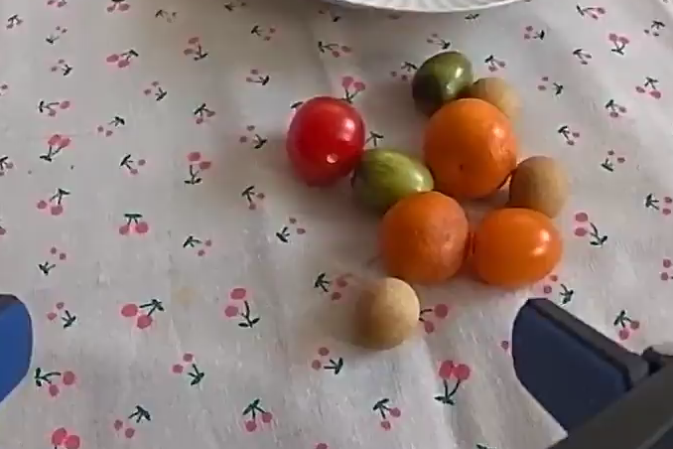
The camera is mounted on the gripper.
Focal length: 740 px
Side to side, the width of the red tomato at [329, 131] is about 34 millimeters.
Looking at the cherry-print cloth at [53, 109] and the red tomato at [329, 131], the one further back is the cherry-print cloth.
